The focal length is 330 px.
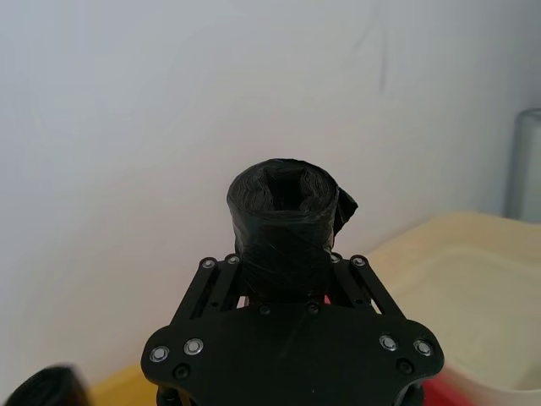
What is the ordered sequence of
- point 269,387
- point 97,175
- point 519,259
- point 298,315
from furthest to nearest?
1. point 519,259
2. point 97,175
3. point 298,315
4. point 269,387

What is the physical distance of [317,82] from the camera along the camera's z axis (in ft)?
1.358

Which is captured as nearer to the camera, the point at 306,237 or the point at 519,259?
the point at 306,237

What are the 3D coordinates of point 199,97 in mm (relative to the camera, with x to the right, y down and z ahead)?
(-78, -108, 357)

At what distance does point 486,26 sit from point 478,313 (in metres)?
0.461

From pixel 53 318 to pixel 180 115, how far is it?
0.249m

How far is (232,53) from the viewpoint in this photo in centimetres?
35.6

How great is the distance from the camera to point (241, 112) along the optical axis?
38.3cm

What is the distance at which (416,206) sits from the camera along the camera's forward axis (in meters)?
0.607

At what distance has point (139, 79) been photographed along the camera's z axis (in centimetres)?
32.3

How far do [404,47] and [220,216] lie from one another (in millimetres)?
348

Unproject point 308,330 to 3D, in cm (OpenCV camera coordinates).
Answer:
(1.3, 4.5, 11.3)

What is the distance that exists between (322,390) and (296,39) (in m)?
0.372

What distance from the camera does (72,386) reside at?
214 mm

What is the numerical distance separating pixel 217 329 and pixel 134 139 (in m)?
0.276

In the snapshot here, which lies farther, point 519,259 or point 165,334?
point 519,259

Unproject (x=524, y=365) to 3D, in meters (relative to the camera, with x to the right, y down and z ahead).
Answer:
(0.306, 0.203, 0.400)

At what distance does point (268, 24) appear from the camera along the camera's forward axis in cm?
36.0

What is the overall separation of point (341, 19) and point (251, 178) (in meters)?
0.342

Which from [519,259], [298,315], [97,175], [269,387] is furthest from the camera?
[519,259]

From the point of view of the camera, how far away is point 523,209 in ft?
2.301

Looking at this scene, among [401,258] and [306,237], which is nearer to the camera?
[306,237]

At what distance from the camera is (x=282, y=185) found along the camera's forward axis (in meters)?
0.147
